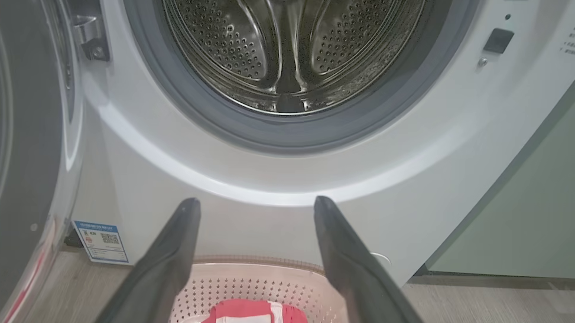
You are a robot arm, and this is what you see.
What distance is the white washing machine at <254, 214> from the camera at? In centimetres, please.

About 43.6 cm.

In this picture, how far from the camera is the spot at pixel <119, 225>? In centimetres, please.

About 44.9 cm.

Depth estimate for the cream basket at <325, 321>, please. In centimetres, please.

About 45.8 cm.

